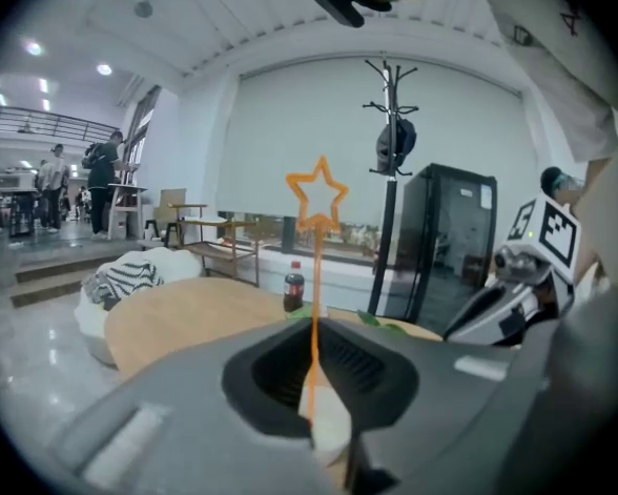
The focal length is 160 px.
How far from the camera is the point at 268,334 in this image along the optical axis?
8.2 cm

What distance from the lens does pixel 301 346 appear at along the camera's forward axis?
0.291 feet

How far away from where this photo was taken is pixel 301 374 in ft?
0.284

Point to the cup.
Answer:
(329, 423)

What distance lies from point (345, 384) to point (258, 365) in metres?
0.052

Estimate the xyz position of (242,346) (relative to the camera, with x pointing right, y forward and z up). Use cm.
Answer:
(-3.3, 6.9, -4.9)

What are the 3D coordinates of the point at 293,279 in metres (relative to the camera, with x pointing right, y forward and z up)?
(-0.053, 0.551, -0.111)

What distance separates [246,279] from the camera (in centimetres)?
197.0

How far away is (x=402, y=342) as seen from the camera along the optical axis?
0.066 meters

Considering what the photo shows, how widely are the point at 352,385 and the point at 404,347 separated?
0.122ft

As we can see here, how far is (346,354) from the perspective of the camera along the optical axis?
77mm

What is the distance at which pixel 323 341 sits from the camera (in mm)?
99

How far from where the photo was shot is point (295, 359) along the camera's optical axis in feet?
0.273
